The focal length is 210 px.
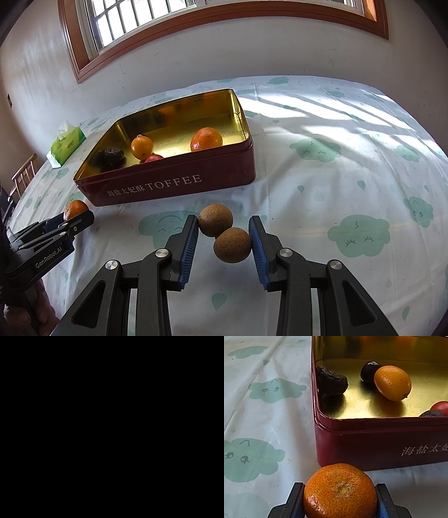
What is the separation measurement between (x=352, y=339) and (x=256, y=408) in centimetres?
14.9

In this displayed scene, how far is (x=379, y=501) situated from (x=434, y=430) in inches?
2.55

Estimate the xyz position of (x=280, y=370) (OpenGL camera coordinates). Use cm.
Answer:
(-7.1, 7.3, -25.4)

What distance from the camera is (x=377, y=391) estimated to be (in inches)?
8.94

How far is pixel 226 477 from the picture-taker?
0.468 feet

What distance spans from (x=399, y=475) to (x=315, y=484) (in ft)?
0.246

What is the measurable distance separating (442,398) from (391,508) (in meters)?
0.185

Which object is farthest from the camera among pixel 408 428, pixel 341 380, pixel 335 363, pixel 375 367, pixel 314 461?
pixel 335 363

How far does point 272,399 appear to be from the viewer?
0.210 metres

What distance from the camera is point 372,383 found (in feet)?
0.773

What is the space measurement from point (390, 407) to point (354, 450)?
0.091 metres

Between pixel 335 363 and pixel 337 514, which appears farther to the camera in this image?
pixel 335 363

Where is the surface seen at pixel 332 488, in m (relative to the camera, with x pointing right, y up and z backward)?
(-0.002, -0.030, -0.100)

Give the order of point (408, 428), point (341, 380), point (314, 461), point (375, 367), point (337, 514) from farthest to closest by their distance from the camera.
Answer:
point (375, 367) > point (341, 380) > point (314, 461) > point (408, 428) > point (337, 514)

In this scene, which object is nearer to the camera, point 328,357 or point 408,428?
point 408,428

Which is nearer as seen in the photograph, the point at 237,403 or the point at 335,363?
the point at 237,403

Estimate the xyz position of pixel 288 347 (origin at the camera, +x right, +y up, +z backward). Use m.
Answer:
(-0.076, 0.126, -0.307)

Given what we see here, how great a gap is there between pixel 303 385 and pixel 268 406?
0.049 meters

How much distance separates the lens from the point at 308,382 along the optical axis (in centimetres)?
23.5

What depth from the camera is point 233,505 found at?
12.7 cm

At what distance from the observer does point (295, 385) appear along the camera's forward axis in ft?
0.752

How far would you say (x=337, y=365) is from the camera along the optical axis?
26.3 centimetres

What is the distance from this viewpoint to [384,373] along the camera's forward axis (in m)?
0.197
